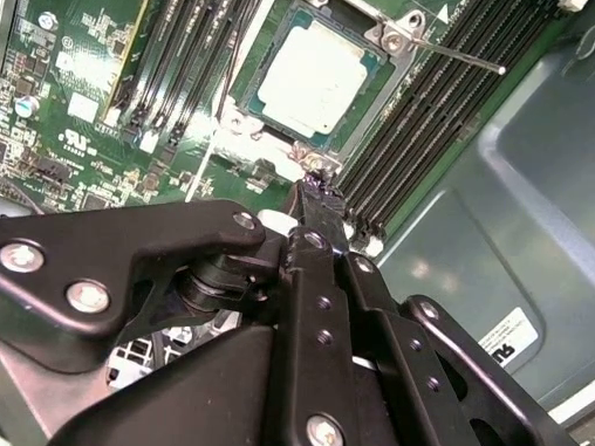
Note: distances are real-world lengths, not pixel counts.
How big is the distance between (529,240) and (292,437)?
160mm

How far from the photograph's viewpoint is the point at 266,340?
0.09 m

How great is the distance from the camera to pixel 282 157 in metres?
0.24

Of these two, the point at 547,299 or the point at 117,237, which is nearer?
the point at 117,237

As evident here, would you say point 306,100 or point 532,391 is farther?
point 306,100

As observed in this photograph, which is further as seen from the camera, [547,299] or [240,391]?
[547,299]

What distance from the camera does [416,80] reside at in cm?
23.2

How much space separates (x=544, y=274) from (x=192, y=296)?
13.4cm

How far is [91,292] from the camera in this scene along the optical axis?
0.226 ft

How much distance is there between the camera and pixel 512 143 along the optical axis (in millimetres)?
230

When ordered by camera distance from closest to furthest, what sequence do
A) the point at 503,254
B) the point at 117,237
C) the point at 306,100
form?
1. the point at 117,237
2. the point at 503,254
3. the point at 306,100

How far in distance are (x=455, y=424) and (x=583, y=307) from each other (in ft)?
0.34

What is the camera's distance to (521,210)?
0.20m

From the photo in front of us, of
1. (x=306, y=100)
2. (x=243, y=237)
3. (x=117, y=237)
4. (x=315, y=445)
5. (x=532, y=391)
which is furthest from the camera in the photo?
(x=306, y=100)

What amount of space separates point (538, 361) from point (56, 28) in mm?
245

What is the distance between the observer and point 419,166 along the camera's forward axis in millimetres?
255

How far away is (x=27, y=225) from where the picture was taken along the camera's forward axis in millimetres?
74

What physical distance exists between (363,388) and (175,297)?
0.05m

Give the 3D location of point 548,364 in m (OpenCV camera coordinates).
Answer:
(0.084, 0.047, 0.156)

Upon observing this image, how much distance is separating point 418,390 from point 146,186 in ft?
0.69

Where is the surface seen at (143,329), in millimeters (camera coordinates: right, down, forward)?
(-33, 23, 98)

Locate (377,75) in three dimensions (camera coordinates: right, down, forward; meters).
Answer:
(0.039, -0.072, 0.230)

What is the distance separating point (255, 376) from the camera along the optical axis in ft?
0.25
